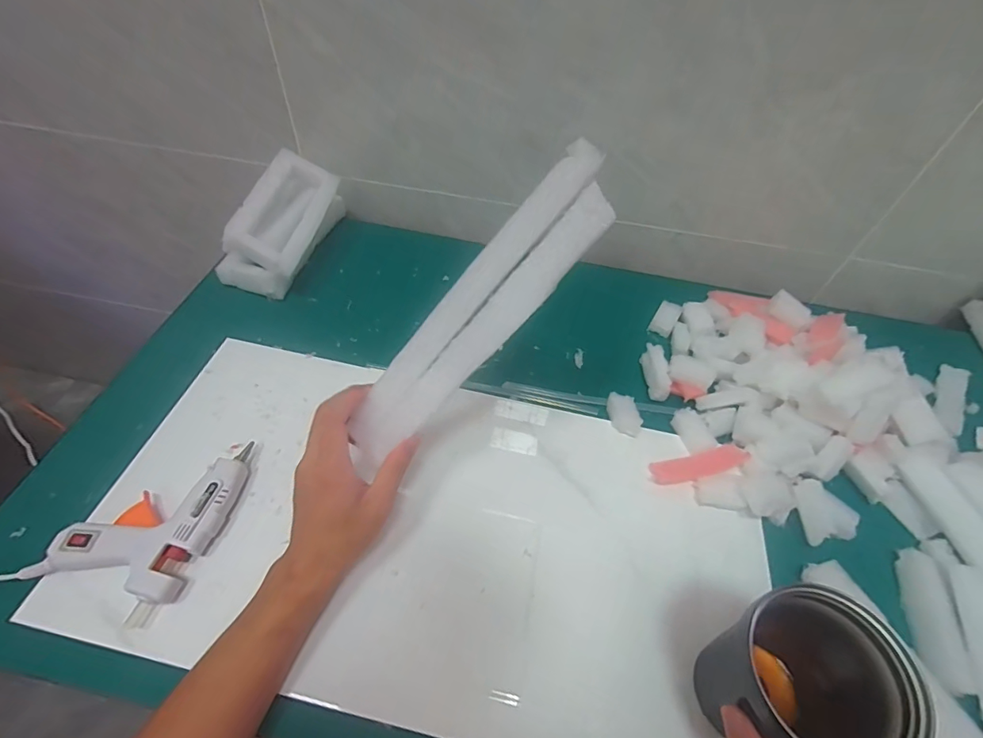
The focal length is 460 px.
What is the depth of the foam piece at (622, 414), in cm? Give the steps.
Endpoints: (614, 392), (633, 436)
True size ~ 5.2 cm
Size in pixels = sqrt((633 - 614)**2 + (436 - 392)**2) = 48 px
Distance = focal length * true size / size in pixels = 460 * 5.2 / 48 = 49.8 cm
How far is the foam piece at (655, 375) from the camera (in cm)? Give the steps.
Endpoints: (648, 343), (664, 400)
True size ~ 6.9 cm
Size in pixels = sqrt((664 - 648)**2 + (400 - 343)**2) = 59 px
Distance = focal length * true size / size in pixels = 460 * 6.9 / 59 = 53.8 cm
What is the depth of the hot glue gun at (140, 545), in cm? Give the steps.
Endpoints: (0, 581), (254, 461)
True size ~ 24.3 cm
Size in pixels = sqrt((254 - 0)**2 + (581 - 461)**2) = 281 px
Distance = focal length * true size / size in pixels = 460 * 24.3 / 281 = 39.8 cm
